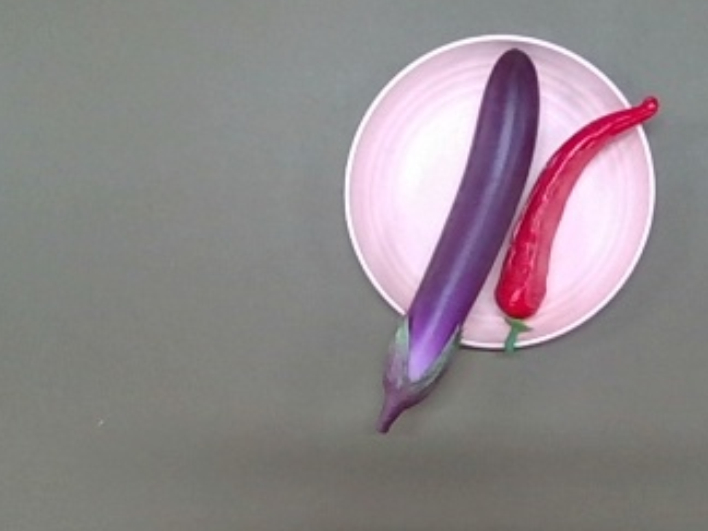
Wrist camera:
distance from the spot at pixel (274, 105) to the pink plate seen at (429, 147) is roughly 107 mm
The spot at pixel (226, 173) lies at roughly 585 mm from the camera.
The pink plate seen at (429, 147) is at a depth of 562 mm.
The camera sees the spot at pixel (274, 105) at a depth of 579 mm.
